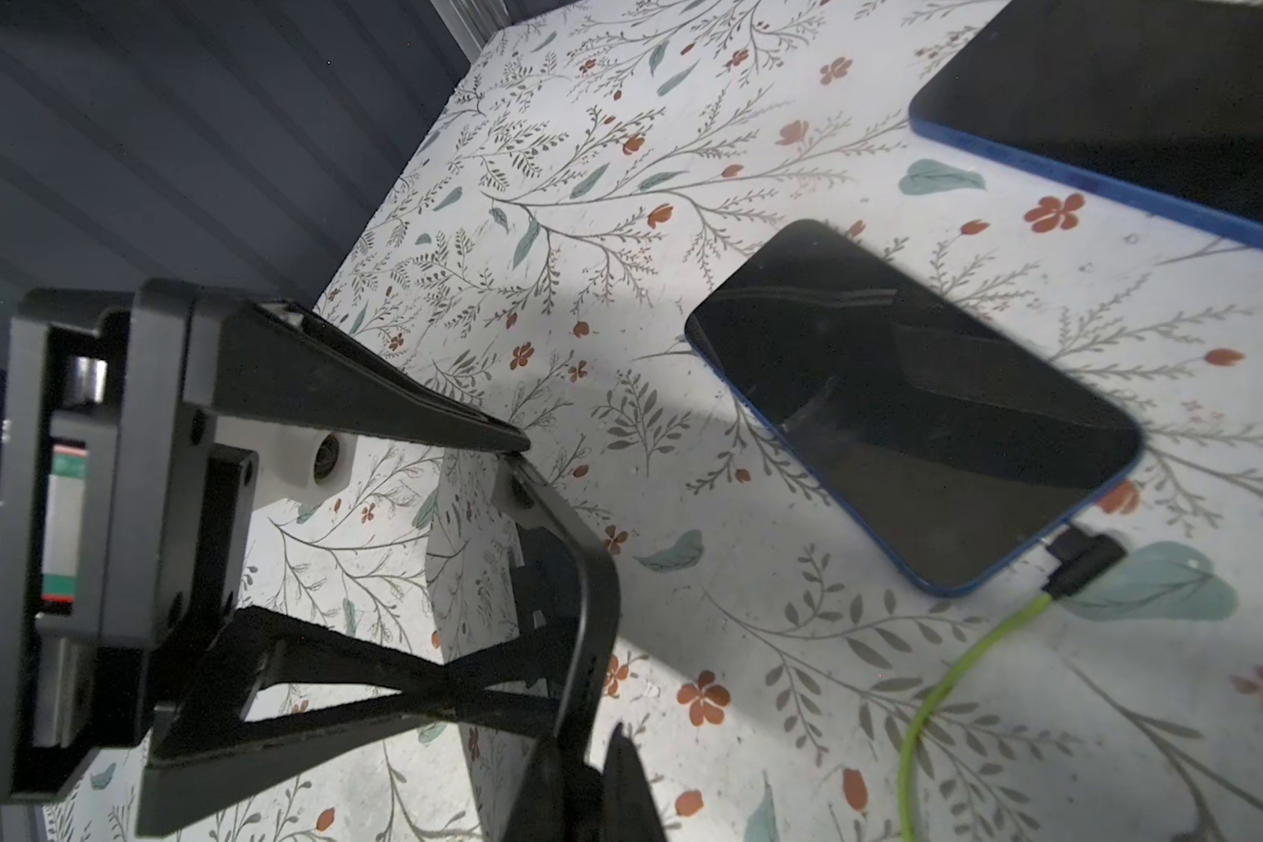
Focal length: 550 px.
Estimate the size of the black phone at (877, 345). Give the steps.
Physical span ≈ 14.9 cm
Edges: (774, 236), (1051, 530)
Apparent span = √((1051 - 774)² + (530 - 236)²) = 404 px
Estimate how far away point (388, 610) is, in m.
0.28
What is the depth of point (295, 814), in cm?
24.9
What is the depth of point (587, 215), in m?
0.34
